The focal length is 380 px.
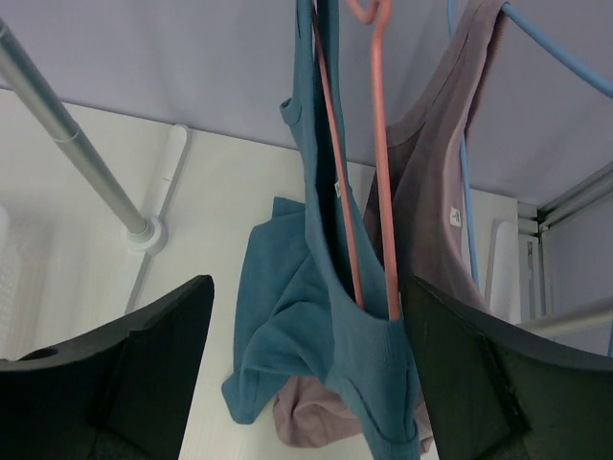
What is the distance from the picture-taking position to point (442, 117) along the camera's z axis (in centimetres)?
28.1

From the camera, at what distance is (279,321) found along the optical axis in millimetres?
480

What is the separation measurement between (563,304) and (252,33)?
590 millimetres

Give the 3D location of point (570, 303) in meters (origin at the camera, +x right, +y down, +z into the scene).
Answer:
(0.395, 0.105, 0.564)

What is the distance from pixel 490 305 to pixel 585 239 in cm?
18.4

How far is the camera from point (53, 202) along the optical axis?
21.58 inches

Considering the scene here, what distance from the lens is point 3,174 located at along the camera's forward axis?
557 mm

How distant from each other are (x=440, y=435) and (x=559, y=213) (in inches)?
24.82

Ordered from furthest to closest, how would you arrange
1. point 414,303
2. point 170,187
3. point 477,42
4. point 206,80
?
point 170,187 → point 206,80 → point 477,42 → point 414,303

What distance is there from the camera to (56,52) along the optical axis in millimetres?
513

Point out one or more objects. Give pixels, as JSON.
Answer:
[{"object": "salmon-pink hanger", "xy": [378, 163]}, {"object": "pale blue hanger", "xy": [556, 48]}]

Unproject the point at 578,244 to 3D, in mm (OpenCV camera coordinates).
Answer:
(413, 17, 572)

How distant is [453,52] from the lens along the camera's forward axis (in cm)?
27.4

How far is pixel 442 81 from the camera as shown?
0.287 meters

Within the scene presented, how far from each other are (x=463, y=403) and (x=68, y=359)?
8.7 cm

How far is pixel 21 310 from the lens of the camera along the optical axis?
48.7 cm

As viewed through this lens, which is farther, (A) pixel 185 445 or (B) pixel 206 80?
(B) pixel 206 80

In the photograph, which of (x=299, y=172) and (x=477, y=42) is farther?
(x=299, y=172)
